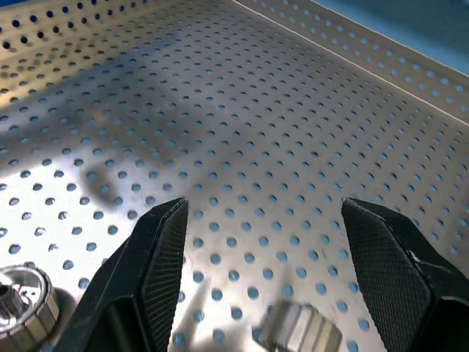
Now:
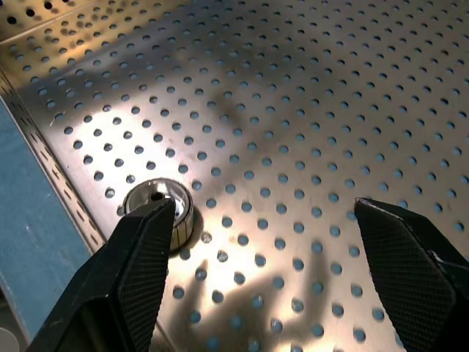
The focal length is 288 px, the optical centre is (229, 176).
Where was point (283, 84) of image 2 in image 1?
[167, 149]
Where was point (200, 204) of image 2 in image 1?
[70, 287]
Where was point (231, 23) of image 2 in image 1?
[118, 92]
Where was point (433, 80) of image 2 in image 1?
[304, 135]
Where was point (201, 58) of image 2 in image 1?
[83, 127]
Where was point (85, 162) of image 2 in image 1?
out of view
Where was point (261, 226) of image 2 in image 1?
hidden
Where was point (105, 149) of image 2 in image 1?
out of view
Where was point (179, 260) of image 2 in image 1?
out of view
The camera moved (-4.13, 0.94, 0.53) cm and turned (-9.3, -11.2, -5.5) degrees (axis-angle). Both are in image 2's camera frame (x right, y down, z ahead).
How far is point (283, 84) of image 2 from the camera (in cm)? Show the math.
Match in image 1: (167, 149)
Lens distortion: small
With the camera's turn undone = (167, 149) rotated by (9.3, 11.2, 5.5) degrees = (228, 99)
Parallax in x = 228 - 283 = -55 px
Pixels from centre = 228 - 229 = -1 px
Depth = (focal length × move right - pixels from centre × move ahead) / parallax = (288 × (-4.13) - (-1) × 0.53) / (-55) = (-1189.44 - (-0.53)) / (-55) = -1188.91 / (-55) = 21.6 cm
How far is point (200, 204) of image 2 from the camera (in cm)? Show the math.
Match in image 1: (70, 287)
Lens distortion: small
With the camera's turn undone = (70, 287) rotated by (9.3, 11.2, 5.5) degrees = (135, 218)
Parallax in x = 135 - 200 = -65 px
Pixels from centre = 135 - 229 = -94 px
Depth = (focal length × move right - pixels from centre × move ahead) / parallax = (288 × (-4.13) - (-94) × 0.53) / (-65) = (-1189.44 - (-49.82)) / (-65) = -1139.62 / (-65) = 17.5 cm
